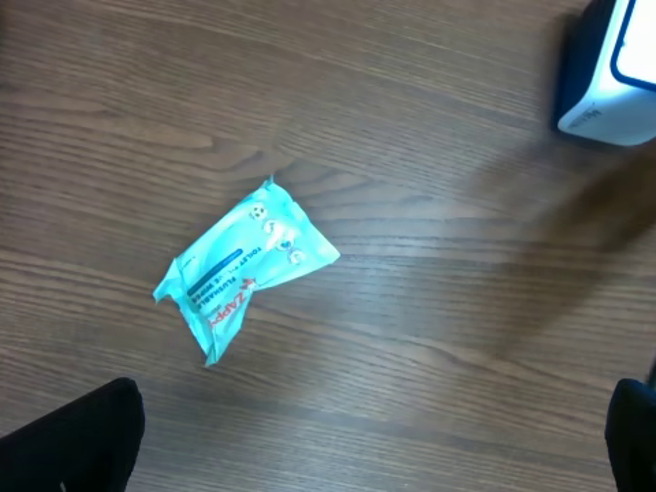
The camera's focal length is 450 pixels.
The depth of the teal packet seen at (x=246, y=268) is 33.3 cm.
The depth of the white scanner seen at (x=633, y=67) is 32.5 cm.
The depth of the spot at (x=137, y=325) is 34.7 cm.
